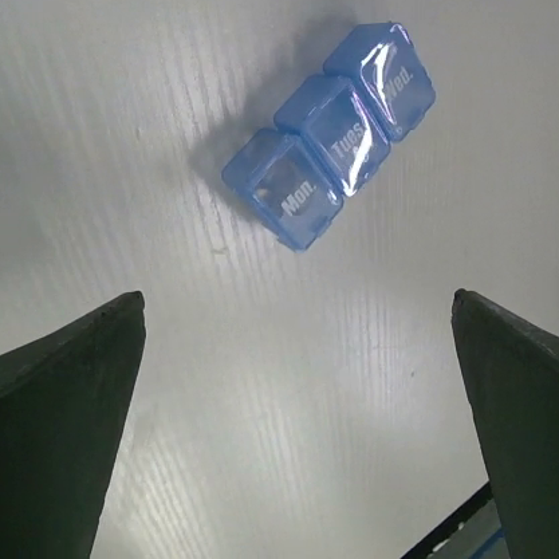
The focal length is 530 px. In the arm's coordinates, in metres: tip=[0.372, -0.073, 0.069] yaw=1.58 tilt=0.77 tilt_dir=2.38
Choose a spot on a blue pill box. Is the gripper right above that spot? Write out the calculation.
Blue pill box: at (376, 56)
Spot straight below the gripper: (209, 243)
Offset right in the image ~ 0.058 m
Offset up in the image ~ 0.065 m
Image right, in the arm's axes = (cos(yaw), sin(yaw)) = (cos(1.58), sin(1.58)) = (-0.009, 1.000)
Image up, in the arm's axes = (-sin(yaw), cos(yaw)) = (-1.000, -0.009)
Move = offset right * image right + offset up * image up = 0.058 * (-0.009, 1.000) + 0.065 * (-1.000, -0.009) = (-0.066, 0.057) m
Target = tip + move = (0.372, -0.073) + (-0.066, 0.057) = (0.306, -0.016) m
Distance to move = sqrt((-0.066)**2 + 0.057**2) = 0.087 m
Lined up (within 0.02 m)? 0.087 >= 0.02, so no
